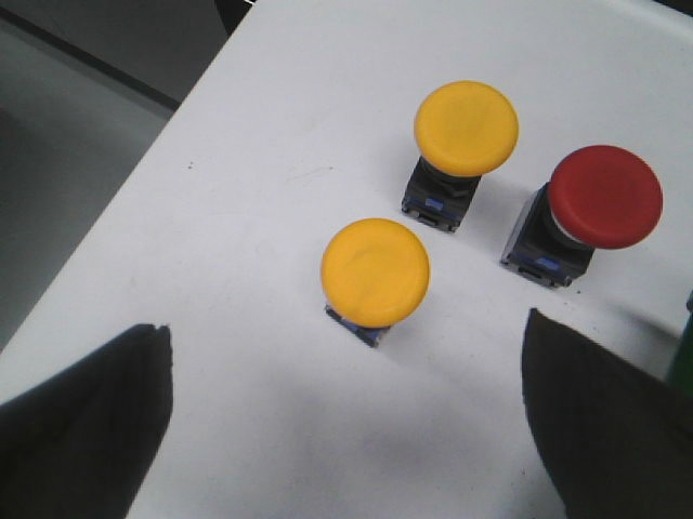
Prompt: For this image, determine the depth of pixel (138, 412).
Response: The depth is 99 millimetres.

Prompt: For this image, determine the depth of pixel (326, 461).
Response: The depth is 236 millimetres.

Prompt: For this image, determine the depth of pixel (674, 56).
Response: The depth is 287 millimetres.

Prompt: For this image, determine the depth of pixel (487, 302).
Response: The depth is 254 millimetres.

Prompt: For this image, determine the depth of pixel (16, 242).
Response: The depth is 1054 millimetres.

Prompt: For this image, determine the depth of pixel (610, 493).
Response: The depth is 86 millimetres.

